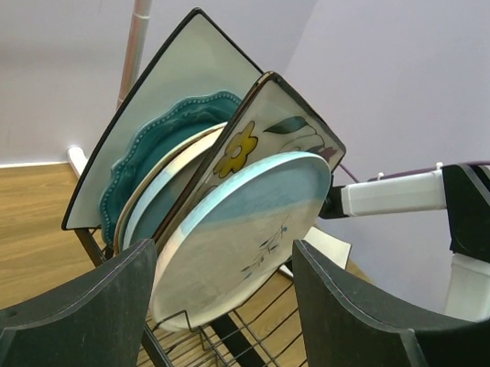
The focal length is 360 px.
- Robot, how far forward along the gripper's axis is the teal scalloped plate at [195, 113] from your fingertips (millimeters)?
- The teal scalloped plate at [195, 113] is 175mm ahead.
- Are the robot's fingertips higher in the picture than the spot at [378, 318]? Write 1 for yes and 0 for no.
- 1.
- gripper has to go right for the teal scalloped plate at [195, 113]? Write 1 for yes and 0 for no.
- 0
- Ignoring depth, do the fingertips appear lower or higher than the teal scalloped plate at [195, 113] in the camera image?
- The fingertips are lower in the camera image.
